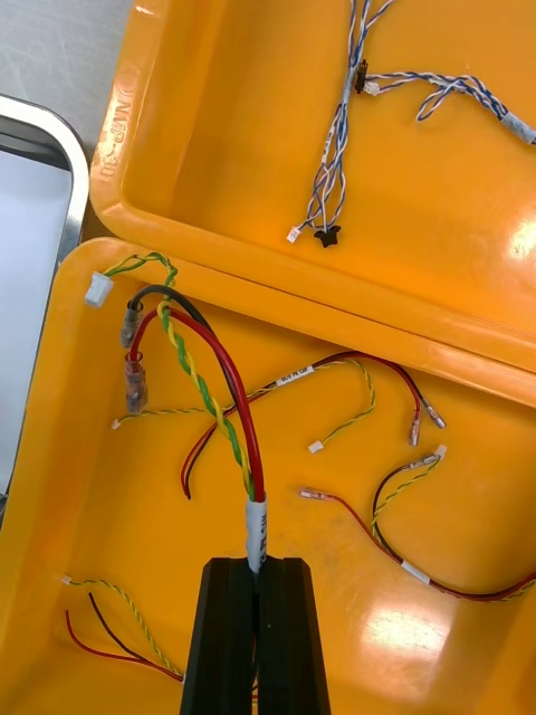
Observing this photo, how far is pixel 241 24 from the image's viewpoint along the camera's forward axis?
0.790 ft

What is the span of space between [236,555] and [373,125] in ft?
0.929

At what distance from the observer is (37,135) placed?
0.239 metres

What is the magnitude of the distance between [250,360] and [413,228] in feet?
0.403

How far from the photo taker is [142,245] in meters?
0.200

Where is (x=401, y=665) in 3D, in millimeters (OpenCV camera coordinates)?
(99, 214, 303)

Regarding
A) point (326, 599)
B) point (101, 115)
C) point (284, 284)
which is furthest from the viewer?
point (326, 599)

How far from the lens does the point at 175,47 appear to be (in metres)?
0.202

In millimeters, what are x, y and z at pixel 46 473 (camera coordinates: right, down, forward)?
(-108, 59, 223)

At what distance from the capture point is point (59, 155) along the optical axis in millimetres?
251

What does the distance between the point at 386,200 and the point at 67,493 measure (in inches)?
10.07

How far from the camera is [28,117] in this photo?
226 mm

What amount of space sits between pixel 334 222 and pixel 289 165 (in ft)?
0.136

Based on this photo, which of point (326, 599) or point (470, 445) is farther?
point (326, 599)

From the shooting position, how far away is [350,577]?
29.3 centimetres

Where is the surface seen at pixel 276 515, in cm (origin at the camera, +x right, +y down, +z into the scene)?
(1.2, 10.4, 28.8)

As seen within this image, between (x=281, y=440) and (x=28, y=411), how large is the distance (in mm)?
145

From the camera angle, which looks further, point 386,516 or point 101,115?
point 386,516

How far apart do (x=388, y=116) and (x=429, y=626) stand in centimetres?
32.5

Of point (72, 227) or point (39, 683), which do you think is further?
point (39, 683)

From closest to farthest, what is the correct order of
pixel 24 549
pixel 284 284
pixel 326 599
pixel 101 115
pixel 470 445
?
pixel 284 284 < pixel 24 549 < pixel 101 115 < pixel 470 445 < pixel 326 599

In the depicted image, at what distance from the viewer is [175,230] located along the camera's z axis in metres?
0.198

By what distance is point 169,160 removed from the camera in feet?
0.783
